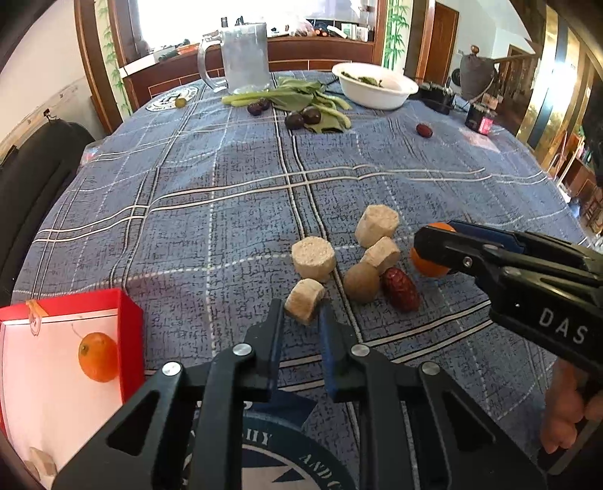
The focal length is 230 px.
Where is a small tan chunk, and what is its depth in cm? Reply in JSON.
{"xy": [305, 300], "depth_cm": 11.4}
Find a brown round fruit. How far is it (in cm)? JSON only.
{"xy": [361, 281], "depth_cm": 12.5}
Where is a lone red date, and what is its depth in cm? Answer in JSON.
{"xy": [424, 130], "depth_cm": 26.4}
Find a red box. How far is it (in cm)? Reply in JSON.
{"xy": [128, 331], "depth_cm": 10.3}
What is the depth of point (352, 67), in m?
0.323
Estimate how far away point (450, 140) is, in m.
0.273
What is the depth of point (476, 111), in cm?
29.5
